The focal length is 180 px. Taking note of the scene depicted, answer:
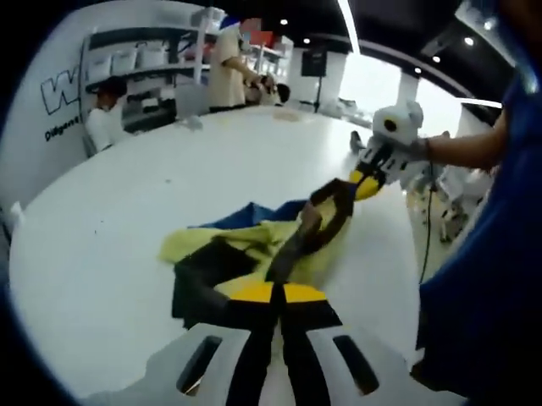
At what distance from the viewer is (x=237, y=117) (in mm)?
1073

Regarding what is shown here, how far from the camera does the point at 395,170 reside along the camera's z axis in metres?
0.234

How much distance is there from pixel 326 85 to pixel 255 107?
3.812 metres

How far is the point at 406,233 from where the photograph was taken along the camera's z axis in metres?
0.360

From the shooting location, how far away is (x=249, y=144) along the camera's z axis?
67.0cm

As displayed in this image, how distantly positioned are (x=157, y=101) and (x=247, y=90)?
133.9 cm

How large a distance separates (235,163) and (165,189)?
0.736ft

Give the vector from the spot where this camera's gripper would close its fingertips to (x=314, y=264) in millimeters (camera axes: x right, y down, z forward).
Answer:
(65, 47, 145)

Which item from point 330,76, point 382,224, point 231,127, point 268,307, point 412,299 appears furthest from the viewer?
point 330,76

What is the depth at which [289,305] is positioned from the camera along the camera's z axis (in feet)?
0.257

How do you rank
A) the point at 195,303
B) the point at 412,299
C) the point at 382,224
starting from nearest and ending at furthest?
the point at 195,303, the point at 412,299, the point at 382,224

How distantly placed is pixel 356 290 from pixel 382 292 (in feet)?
0.170

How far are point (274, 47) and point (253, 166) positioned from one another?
4369 millimetres

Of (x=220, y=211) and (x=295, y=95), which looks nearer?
(x=220, y=211)

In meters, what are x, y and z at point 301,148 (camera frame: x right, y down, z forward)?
(0.109, -0.222, 0.707)

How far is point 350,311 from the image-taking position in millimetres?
211

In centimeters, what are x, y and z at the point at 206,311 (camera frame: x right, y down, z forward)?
(-8.2, 12.9, 17.4)

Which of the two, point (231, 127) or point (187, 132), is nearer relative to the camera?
point (187, 132)

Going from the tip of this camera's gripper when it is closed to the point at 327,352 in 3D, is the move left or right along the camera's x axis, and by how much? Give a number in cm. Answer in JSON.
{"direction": "right", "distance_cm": 2.1}

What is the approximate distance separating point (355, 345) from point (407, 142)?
28.7cm

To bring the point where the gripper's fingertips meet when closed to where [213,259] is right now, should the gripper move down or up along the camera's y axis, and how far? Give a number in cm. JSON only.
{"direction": "down", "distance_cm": 2.8}

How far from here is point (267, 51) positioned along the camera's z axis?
2757mm

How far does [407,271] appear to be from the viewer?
27.0 centimetres

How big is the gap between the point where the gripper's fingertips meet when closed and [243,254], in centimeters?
13.6

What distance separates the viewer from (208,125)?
866mm

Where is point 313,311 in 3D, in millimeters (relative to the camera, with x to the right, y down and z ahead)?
(18, 52, 73)

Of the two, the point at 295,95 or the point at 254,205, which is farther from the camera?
the point at 295,95
